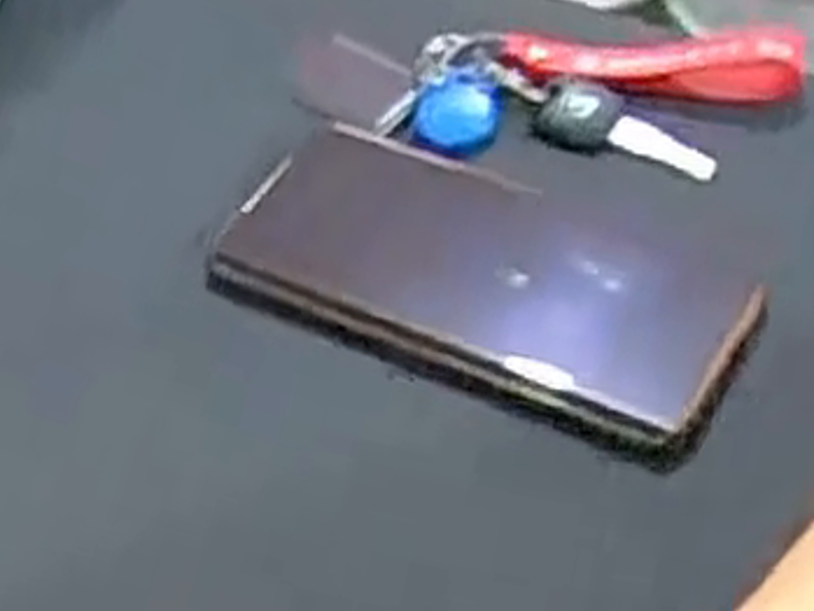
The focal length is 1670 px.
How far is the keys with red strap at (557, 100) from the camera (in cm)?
56.7
